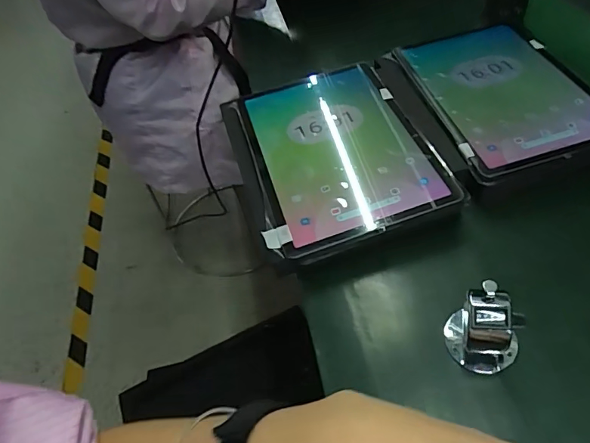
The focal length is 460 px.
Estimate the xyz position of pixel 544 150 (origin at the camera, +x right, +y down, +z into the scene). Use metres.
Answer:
(0.241, -0.069, 0.415)

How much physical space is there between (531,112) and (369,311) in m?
0.27

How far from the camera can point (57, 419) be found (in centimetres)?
28.2

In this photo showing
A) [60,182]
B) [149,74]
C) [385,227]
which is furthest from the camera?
[60,182]

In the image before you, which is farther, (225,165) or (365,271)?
(225,165)

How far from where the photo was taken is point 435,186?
1.336 ft

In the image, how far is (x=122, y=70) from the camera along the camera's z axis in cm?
92.1

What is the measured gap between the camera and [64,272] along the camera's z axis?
5.649 feet

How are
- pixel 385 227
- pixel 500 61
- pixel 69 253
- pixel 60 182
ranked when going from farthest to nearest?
pixel 60 182 → pixel 69 253 → pixel 500 61 → pixel 385 227

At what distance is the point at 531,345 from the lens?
1.212 ft

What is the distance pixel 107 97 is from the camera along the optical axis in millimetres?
935

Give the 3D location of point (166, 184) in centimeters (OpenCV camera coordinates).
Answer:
(-27.2, -8.2, 104.5)

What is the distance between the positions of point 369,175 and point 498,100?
17.8 cm

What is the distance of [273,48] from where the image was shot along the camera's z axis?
0.90 meters

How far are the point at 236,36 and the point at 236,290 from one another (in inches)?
30.45

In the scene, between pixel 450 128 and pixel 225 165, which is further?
pixel 225 165

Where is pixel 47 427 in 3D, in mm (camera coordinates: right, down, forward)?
(-135, 114, 278)

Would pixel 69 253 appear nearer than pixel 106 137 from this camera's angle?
Yes

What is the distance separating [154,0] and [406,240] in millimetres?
563

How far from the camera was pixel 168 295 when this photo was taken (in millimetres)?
1475

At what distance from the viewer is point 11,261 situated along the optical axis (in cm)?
178.3

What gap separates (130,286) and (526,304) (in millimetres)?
1303

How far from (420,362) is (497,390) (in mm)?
72
